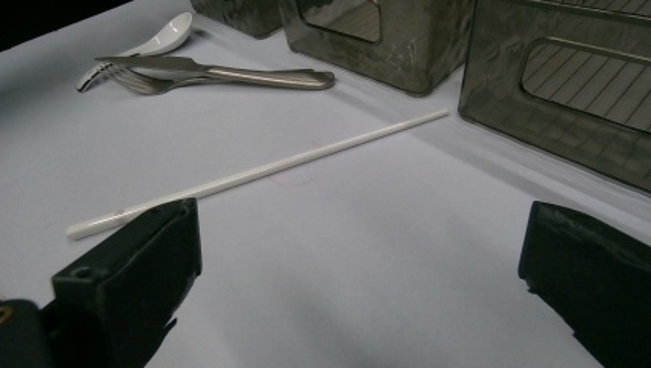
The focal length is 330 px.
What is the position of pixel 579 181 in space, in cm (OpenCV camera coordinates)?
(13.0, -0.1, 16.9)

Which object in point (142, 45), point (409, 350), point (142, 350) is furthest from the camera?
point (142, 45)

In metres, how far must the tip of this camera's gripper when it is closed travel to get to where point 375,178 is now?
0.08

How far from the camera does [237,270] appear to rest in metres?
0.17

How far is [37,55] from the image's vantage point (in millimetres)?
398

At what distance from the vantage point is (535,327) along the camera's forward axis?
0.423 feet

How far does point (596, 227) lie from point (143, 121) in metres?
0.30

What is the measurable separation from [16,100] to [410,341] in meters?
0.42

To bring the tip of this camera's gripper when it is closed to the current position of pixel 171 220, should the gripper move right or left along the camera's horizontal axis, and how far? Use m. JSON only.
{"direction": "left", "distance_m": 0.044}

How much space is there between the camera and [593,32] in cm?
13.6

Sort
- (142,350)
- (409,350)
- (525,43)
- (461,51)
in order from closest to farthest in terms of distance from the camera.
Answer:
(142,350), (409,350), (525,43), (461,51)

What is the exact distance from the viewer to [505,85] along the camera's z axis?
7.01 inches

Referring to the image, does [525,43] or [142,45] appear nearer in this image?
[525,43]

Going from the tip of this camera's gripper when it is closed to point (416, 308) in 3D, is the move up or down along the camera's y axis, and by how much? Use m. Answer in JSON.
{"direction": "down", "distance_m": 0.047}

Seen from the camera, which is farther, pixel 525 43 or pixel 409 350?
pixel 525 43

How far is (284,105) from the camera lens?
0.25 m

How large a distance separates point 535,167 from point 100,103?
34.9 cm

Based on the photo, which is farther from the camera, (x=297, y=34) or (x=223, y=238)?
(x=297, y=34)

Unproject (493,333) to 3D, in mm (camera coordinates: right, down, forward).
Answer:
(66, 59, 130)

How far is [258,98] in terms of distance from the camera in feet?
0.87

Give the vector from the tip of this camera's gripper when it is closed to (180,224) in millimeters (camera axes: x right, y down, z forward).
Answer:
(-42, 3, -35)

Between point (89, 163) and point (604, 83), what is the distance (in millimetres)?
356

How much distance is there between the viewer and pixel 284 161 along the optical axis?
0.691ft

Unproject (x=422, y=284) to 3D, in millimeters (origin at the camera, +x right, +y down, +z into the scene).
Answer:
(43, 45, 148)

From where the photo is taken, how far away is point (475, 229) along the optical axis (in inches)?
6.34

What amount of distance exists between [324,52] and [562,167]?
189mm
